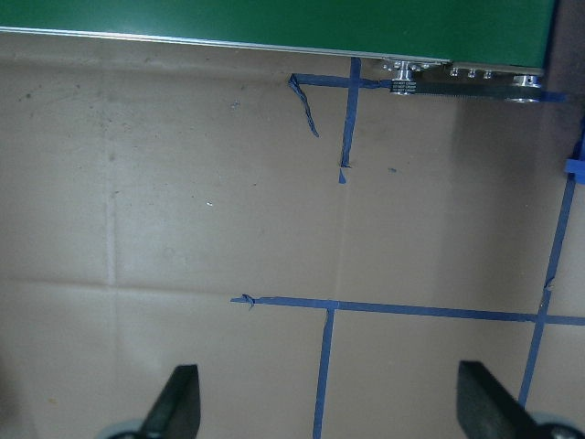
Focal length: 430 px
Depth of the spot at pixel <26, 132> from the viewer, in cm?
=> 44.1 centimetres
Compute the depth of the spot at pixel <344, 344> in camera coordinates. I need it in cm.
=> 49.2 centimetres
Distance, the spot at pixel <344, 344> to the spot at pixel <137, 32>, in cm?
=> 38.0 centimetres
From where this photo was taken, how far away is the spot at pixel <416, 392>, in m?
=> 0.506 metres
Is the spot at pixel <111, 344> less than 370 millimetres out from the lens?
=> no
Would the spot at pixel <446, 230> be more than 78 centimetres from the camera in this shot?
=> no
